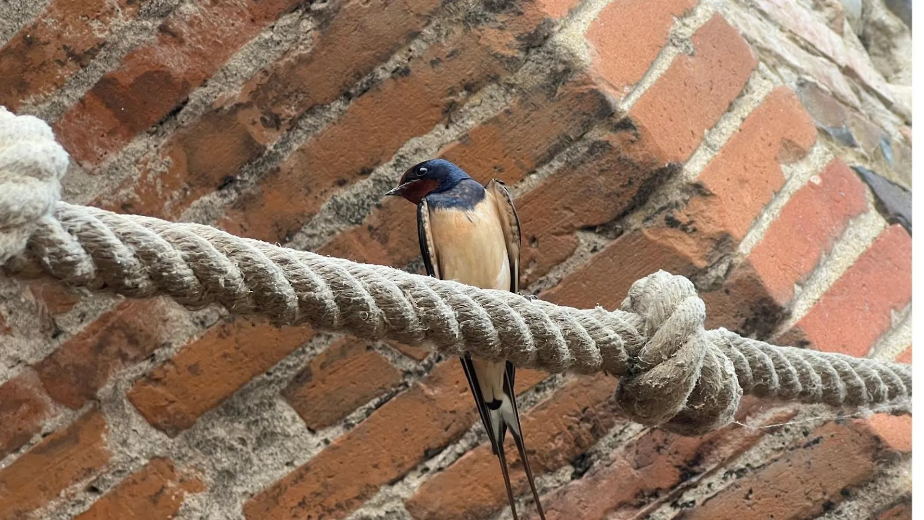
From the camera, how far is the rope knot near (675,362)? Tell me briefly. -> Measured from the camera, the rope knot near (675,362) is 27 in away.
